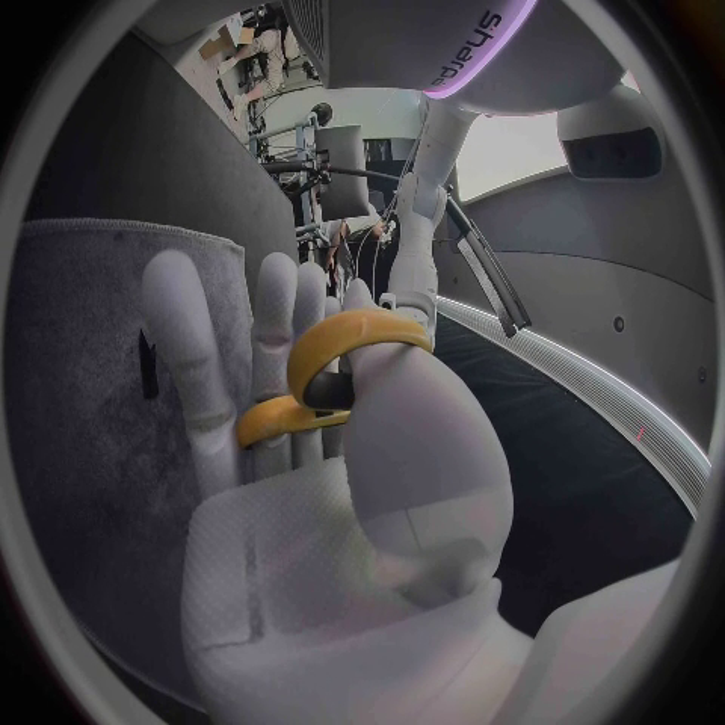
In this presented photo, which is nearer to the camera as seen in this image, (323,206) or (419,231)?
(419,231)

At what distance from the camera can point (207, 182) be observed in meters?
0.166

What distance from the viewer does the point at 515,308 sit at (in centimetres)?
58.2

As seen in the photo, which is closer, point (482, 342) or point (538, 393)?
point (538, 393)

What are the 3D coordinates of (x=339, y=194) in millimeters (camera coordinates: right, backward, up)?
(-129, -1249, 955)

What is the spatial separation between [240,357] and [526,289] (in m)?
1.939

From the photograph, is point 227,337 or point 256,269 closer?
point 227,337

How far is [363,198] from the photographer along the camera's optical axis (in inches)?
49.57

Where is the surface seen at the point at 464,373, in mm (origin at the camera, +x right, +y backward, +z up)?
(845, -1472, -71)

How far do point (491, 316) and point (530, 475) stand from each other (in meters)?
1.399

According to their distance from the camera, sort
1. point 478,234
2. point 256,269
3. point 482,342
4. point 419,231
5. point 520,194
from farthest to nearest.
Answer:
point 482,342
point 520,194
point 478,234
point 419,231
point 256,269

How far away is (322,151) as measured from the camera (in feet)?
3.778

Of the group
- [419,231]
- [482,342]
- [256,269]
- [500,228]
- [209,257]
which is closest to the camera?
[209,257]

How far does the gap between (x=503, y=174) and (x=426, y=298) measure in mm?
1826

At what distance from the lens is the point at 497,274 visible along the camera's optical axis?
1.984 ft

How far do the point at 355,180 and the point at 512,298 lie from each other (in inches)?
45.44

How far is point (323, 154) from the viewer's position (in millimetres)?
1161

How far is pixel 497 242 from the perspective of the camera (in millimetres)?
1504

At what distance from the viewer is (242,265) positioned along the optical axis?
256 mm

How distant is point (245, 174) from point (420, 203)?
0.384m

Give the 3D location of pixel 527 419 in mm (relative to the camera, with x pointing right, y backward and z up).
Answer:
(1052, -975, -280)

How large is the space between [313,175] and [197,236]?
2.482 ft

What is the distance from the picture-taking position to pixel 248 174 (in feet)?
0.891
